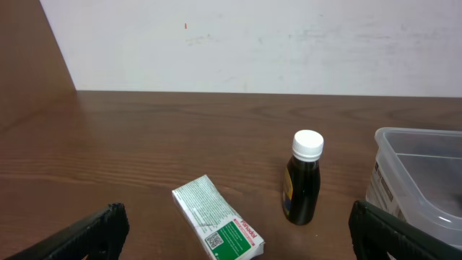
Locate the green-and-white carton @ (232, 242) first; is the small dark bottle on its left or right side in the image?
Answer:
right
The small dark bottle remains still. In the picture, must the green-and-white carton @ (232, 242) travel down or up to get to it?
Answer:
up
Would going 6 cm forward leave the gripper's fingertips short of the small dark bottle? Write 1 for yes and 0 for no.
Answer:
1
